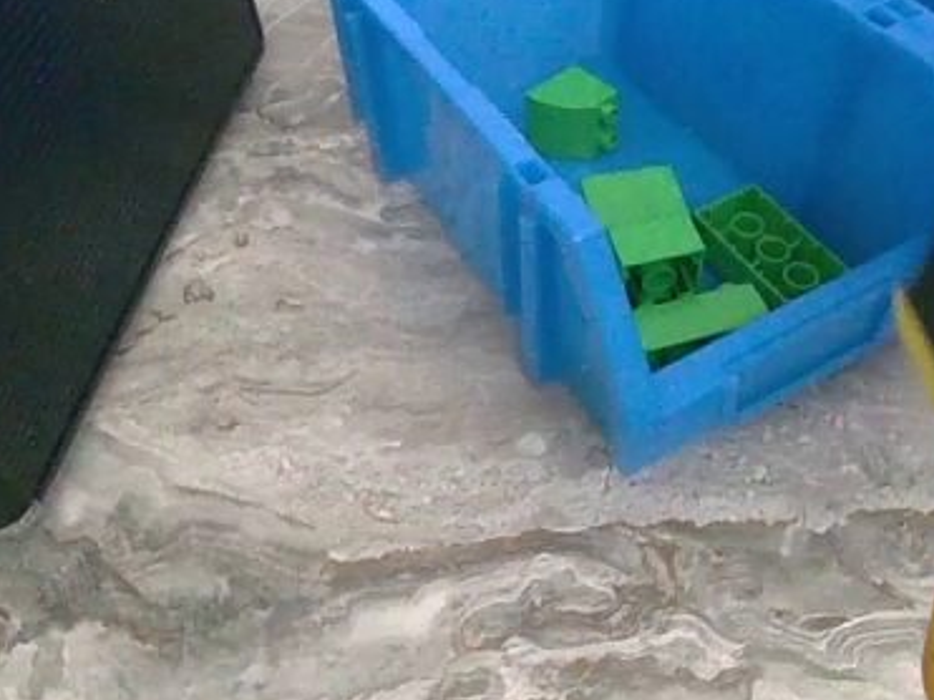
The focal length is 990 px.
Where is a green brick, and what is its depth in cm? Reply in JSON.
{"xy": [570, 112], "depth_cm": 45.0}
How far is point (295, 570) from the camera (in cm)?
35.1
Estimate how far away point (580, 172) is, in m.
0.463
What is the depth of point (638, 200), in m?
0.402
